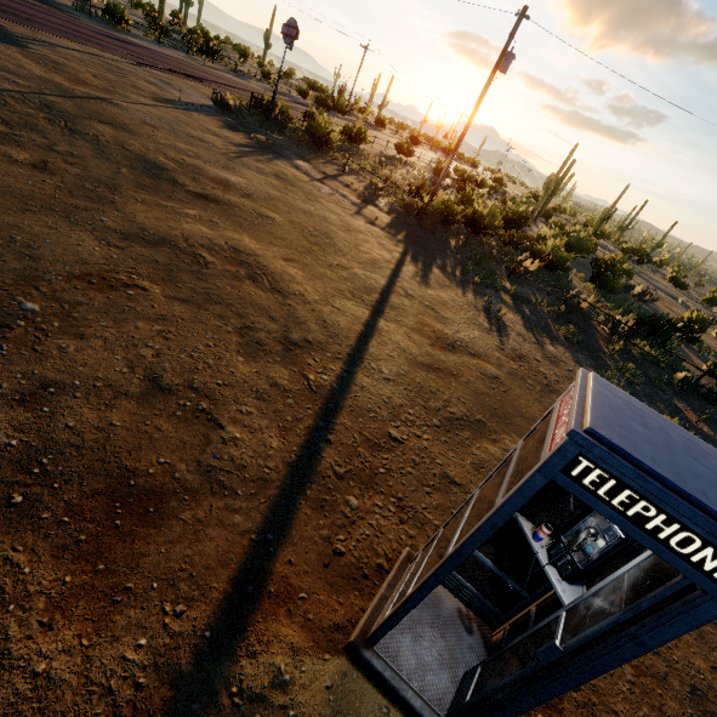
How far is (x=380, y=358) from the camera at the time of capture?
712 cm

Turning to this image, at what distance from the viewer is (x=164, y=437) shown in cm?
407

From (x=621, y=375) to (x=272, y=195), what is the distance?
12201 mm

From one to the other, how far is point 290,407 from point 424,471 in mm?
2005

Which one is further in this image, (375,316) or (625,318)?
(625,318)

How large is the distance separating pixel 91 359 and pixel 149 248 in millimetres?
3207

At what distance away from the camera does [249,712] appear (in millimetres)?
2610

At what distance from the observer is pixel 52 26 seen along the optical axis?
58.9ft

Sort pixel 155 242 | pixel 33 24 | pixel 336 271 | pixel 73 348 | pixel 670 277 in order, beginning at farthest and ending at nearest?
pixel 670 277 → pixel 33 24 → pixel 336 271 → pixel 155 242 → pixel 73 348

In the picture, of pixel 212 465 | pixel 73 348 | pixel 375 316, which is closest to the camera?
pixel 212 465

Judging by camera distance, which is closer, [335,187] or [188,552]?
[188,552]

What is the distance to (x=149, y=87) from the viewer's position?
1662cm

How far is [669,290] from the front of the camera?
4720 centimetres

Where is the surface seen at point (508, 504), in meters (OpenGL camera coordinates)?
(0.84, -0.81, -2.14)

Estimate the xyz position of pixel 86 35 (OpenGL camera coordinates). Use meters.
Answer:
(-13.59, 16.11, -19.79)

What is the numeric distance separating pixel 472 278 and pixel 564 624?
43.4ft

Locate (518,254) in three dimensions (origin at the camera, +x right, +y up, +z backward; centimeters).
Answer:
(877, 570, -2147)

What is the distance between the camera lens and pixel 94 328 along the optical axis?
4.89 metres

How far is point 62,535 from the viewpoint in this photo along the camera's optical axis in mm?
3016

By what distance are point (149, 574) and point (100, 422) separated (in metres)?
1.66

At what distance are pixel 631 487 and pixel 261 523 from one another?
313 centimetres

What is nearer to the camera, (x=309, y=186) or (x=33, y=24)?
(x=309, y=186)

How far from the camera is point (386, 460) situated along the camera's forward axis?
5.12m
